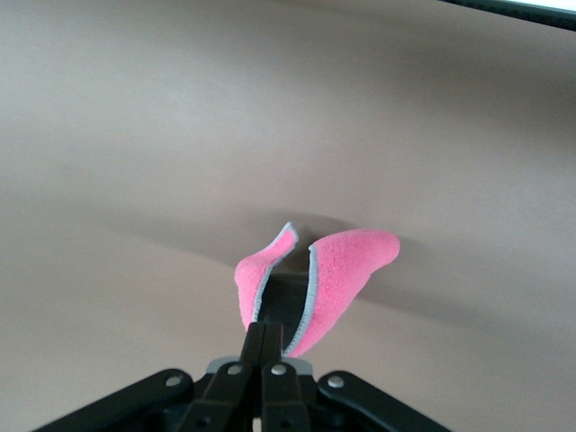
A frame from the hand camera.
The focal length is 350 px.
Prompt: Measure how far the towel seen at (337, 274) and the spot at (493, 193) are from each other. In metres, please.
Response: 0.233

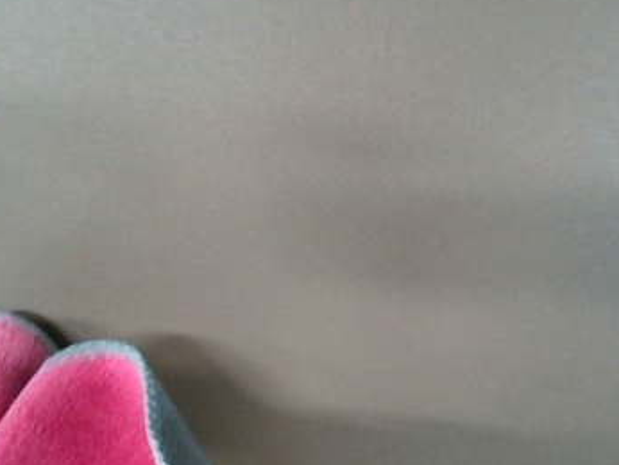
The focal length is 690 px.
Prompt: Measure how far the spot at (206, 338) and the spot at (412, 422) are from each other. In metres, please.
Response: 0.076

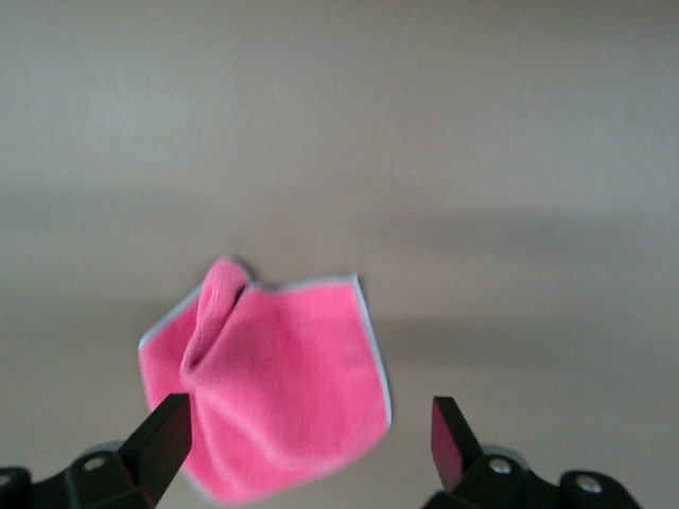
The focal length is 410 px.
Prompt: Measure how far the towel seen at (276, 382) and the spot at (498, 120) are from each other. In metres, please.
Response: 0.230

